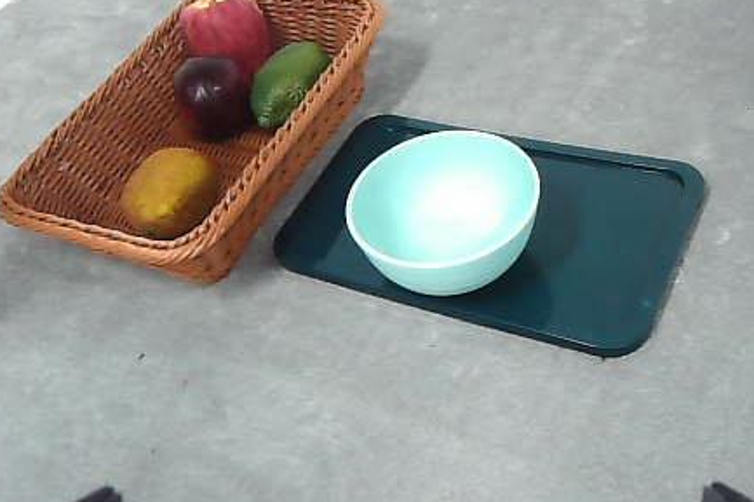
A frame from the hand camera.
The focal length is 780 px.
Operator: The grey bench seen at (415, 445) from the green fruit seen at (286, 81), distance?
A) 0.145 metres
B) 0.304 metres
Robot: B)
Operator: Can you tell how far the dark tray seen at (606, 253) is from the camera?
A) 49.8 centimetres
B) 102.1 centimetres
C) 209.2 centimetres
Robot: A)
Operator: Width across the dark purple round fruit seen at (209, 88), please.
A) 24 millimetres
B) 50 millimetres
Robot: B)
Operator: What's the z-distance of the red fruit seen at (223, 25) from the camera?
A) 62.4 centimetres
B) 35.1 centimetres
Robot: A)
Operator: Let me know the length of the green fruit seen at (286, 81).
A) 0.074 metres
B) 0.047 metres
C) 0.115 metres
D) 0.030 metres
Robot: A)
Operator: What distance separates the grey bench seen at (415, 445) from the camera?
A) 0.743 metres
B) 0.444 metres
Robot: B)
